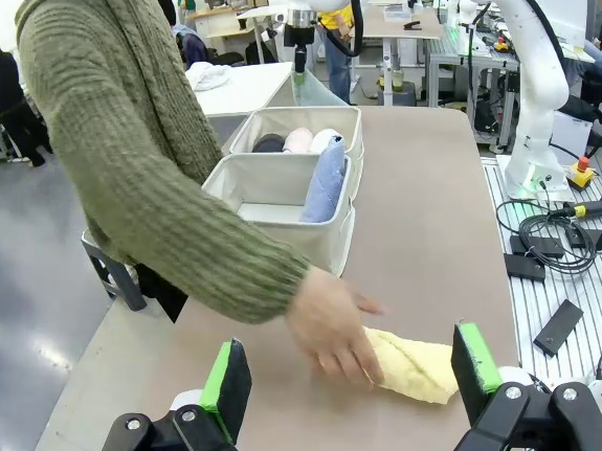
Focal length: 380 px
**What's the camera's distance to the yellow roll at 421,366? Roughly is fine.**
0.51 m or so.

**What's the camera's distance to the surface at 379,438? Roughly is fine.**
0.47 m or so.

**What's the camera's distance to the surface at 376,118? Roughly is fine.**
1.28 m or so.

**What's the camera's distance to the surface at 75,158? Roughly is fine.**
0.42 m or so.

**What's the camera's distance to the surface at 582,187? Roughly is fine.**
1.14 m or so.

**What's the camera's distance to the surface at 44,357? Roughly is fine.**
1.50 m or so.

